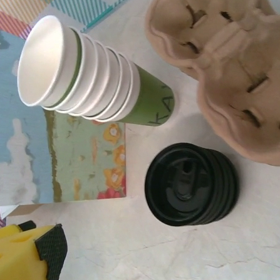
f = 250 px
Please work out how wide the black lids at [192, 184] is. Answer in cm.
Somewhere near 11.1 centimetres.

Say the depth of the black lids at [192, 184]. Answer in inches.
It's 11.1 inches away.

